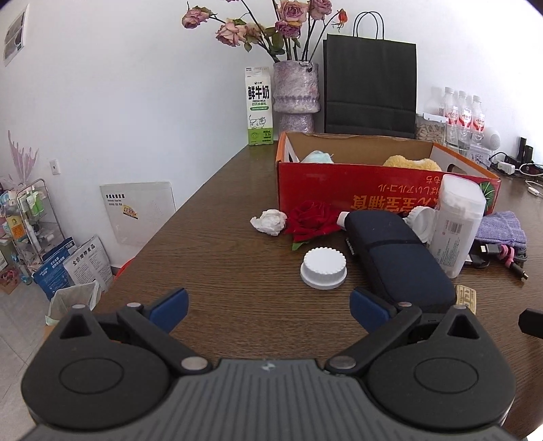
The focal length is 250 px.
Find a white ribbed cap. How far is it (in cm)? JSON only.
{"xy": [323, 268], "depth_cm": 20.2}
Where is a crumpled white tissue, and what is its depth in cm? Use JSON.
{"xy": [270, 221], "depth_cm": 27.4}
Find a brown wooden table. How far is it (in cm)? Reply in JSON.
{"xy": [217, 237], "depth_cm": 28.0}
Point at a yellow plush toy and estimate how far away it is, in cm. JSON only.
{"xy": [412, 162], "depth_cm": 34.1}
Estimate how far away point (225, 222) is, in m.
0.309
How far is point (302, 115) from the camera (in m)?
0.638
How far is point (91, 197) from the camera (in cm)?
105.3
